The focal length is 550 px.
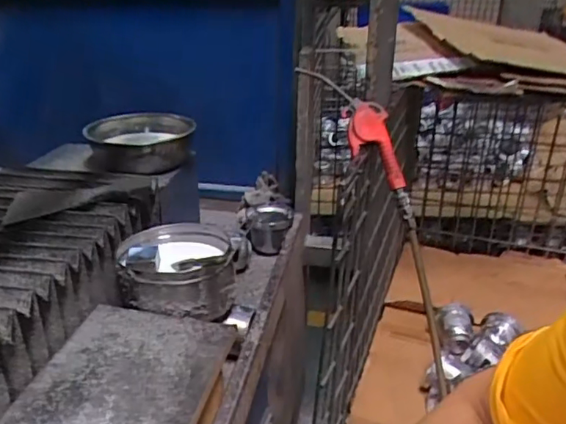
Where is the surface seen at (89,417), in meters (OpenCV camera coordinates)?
(-0.189, 0.200, 0.526)

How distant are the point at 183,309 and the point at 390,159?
32.5 centimetres

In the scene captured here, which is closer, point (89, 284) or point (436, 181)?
point (89, 284)

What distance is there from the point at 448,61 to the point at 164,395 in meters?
0.88

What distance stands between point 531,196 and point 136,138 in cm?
114.9

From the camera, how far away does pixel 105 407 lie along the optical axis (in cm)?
53.8

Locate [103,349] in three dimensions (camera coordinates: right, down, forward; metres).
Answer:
(-0.205, 0.157, 0.616)

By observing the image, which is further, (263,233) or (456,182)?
(456,182)

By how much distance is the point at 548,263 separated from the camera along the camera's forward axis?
1.47 metres

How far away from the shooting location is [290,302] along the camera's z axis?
104.6 centimetres

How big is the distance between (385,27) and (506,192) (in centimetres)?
89.6

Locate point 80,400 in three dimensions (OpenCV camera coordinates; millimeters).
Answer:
(-206, 191, 547)

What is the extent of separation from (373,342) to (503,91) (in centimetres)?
56.7

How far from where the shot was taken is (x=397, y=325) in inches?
48.73

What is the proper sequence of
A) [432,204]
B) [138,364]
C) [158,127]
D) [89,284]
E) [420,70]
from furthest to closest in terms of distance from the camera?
[432,204] > [420,70] > [158,127] > [89,284] > [138,364]

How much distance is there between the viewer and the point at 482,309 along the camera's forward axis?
1.34 m

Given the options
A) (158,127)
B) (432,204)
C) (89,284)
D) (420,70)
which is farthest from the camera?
(432,204)

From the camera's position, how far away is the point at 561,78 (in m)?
1.06

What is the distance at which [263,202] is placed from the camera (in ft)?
3.74

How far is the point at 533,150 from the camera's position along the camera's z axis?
1525 mm

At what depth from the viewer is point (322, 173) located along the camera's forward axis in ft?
6.03

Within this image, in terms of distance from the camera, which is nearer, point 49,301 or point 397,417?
point 49,301

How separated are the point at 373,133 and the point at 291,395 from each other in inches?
23.97
